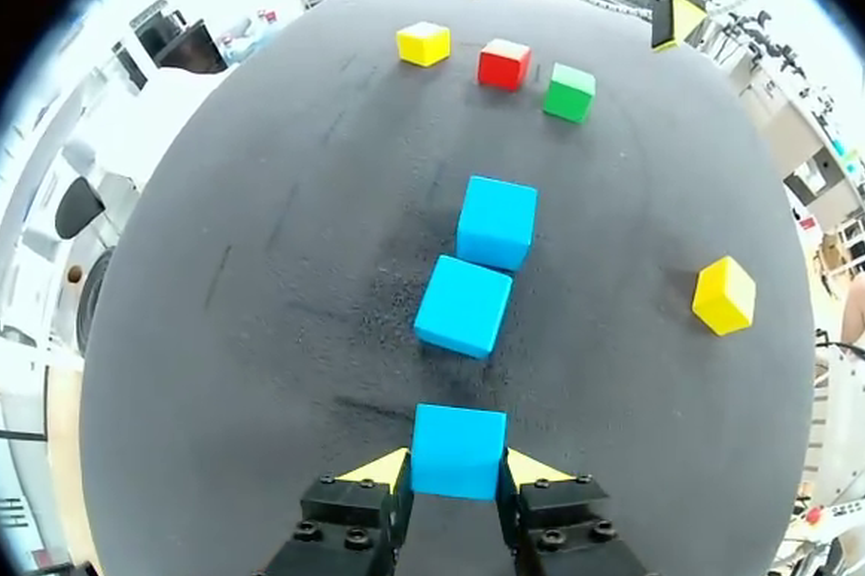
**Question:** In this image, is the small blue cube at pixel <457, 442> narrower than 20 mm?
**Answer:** No

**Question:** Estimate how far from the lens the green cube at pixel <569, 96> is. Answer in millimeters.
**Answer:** 153

